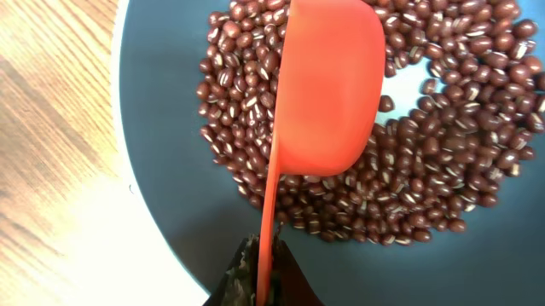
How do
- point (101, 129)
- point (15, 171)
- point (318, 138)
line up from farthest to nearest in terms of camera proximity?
1. point (15, 171)
2. point (101, 129)
3. point (318, 138)

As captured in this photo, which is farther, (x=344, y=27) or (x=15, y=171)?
(x=15, y=171)

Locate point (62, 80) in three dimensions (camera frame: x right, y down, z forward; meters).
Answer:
(-0.158, -0.055, 0.205)

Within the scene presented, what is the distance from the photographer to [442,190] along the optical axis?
0.117m

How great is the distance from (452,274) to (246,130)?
0.333 ft

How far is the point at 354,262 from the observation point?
119 millimetres

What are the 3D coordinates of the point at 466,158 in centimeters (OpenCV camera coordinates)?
(8.0, 0.2, 11.3)

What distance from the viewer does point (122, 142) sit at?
3.47 inches

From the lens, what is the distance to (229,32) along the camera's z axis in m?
0.119

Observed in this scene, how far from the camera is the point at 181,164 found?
10.8 cm

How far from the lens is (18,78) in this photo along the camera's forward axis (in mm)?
212

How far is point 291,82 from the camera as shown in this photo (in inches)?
2.99

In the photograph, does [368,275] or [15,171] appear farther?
[15,171]

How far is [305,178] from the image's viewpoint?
0.125 metres

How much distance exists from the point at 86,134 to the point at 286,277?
20.8 centimetres

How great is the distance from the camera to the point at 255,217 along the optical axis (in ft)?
0.410

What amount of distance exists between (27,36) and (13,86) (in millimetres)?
42

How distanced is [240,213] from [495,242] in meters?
0.102

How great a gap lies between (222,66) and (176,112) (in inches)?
1.21

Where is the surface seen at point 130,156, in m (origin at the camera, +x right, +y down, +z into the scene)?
(-0.046, 0.001, 0.089)

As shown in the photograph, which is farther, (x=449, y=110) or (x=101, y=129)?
(x=101, y=129)

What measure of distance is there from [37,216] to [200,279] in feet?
0.731

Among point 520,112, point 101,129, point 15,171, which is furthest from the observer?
point 15,171
